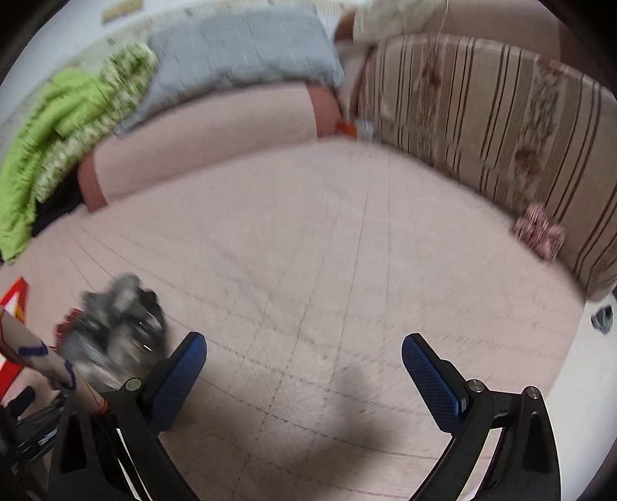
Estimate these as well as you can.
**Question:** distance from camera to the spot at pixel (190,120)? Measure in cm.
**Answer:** 46.7 centimeters

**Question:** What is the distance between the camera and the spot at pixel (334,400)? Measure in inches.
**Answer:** 5.9 inches

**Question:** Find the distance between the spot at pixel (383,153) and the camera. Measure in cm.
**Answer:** 50.0 centimeters

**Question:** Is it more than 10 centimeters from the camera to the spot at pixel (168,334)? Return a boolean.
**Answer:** True

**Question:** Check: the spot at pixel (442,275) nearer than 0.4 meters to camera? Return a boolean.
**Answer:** True

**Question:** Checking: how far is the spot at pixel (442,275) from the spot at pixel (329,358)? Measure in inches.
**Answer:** 6.0 inches

